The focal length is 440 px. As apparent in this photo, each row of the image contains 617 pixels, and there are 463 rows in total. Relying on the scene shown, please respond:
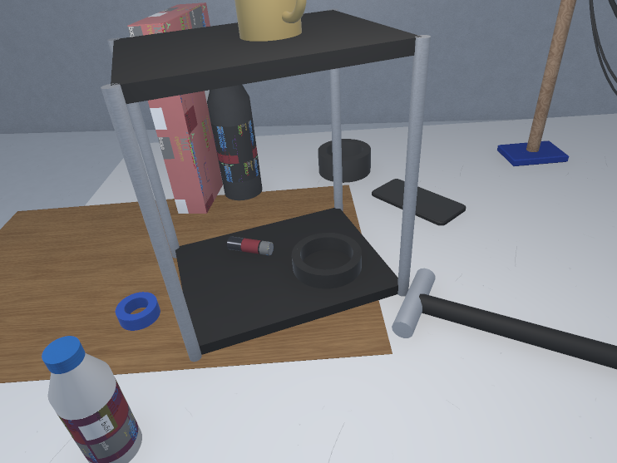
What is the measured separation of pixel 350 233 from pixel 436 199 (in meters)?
0.192

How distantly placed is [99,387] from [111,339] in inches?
8.07

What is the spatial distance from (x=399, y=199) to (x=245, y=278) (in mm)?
330

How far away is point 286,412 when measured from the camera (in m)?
0.471

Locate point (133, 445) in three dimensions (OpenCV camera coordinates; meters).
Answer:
(-0.175, 0.213, 0.436)

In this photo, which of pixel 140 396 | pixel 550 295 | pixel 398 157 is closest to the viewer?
pixel 140 396

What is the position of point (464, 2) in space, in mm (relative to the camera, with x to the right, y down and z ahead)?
(867, -1273, 2451)

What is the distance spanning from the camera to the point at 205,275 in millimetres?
643

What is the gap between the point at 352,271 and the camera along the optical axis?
60.4cm

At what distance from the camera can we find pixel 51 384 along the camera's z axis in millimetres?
373

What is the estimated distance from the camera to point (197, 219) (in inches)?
31.69

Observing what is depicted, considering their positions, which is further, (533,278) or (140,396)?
(533,278)

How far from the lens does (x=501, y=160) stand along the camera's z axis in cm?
91.8

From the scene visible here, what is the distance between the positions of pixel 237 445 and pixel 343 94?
2617 millimetres

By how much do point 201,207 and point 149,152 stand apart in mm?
214

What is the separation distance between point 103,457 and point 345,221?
0.473 m

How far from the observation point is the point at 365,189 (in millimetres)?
857

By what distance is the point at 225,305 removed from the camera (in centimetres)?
58.9

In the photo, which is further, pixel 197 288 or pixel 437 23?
pixel 437 23

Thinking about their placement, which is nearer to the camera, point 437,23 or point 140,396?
point 140,396

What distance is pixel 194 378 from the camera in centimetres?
51.4

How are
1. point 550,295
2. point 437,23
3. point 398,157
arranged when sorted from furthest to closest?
point 437,23
point 398,157
point 550,295

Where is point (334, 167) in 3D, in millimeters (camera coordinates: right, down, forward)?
(43, -106, 729)
